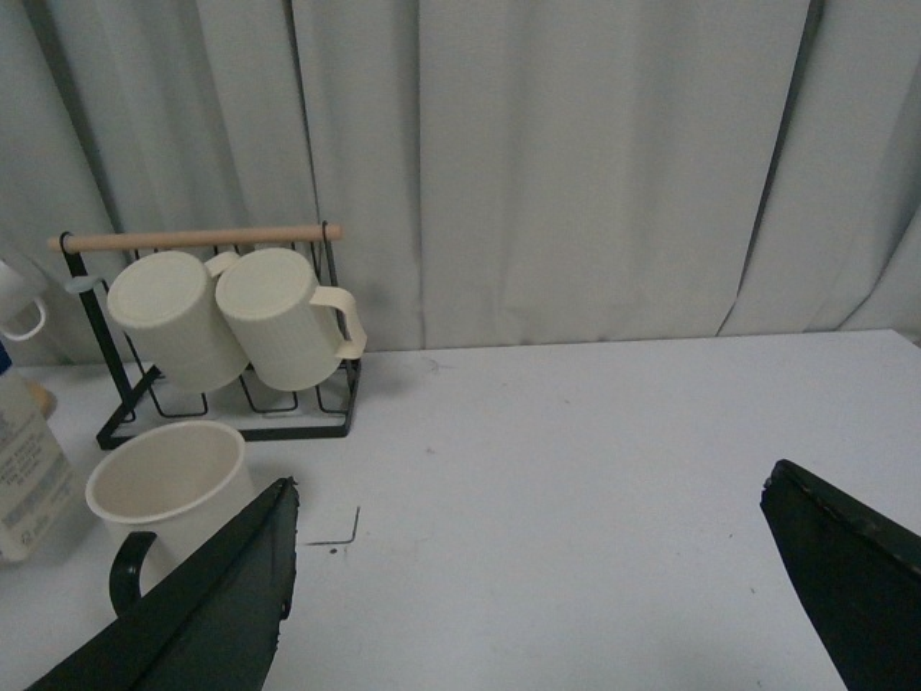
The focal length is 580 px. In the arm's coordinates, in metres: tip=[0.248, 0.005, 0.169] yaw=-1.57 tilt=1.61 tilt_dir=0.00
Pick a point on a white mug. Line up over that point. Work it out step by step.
White mug: pixel (161, 298)
Where the gripper would land: below the image
Gap right in the image: about -0.237 m
Gap up in the image: about 0.316 m
Image right, in the arm's axes = (cos(yaw), sin(yaw)) = (cos(-1.57), sin(-1.57)) = (0.001, -1.000)
Image up, in the arm's axes = (-sin(yaw), cos(yaw)) = (1.000, 0.001)
Move = gap right * image right + gap up * image up = -0.237 * (0.001, -1.000) + 0.316 * (1.000, 0.001) = (0.316, 0.237) m
Target = tip + move = (0.248, 0.005) + (0.316, 0.237) = (0.564, 0.242) m
Length of the move = sqrt(0.316^2 + 0.237^2) = 0.395 m
Lined up already (within 0.02 m)? 0.395 >= 0.02, so no
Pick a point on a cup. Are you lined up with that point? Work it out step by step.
Cup: pixel (274, 303)
Where the gripper would land: below the image
Gap right in the image: about -0.153 m
Gap up in the image: about 0.316 m
Image right, in the arm's axes = (cos(yaw), sin(yaw)) = (cos(-1.57), sin(-1.57)) = (0.001, -1.000)
Image up, in the arm's axes = (-sin(yaw), cos(yaw)) = (1.000, 0.001)
Move = gap right * image right + gap up * image up = -0.153 * (0.001, -1.000) + 0.316 * (1.000, 0.001) = (0.316, 0.153) m
Target = tip + move = (0.248, 0.005) + (0.316, 0.153) = (0.564, 0.158) m
Length of the move = sqrt(0.316^2 + 0.153^2) = 0.351 m
Lined up (within 0.02 m)? 0.351 >= 0.02, so no
